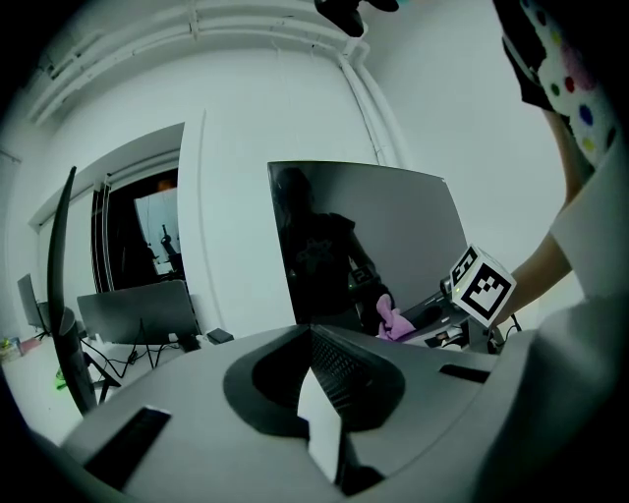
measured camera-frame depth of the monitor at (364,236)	288mm.
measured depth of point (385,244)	300mm.
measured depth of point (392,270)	293mm.
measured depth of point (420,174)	381mm.
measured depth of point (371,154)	818mm.
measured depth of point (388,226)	309mm.
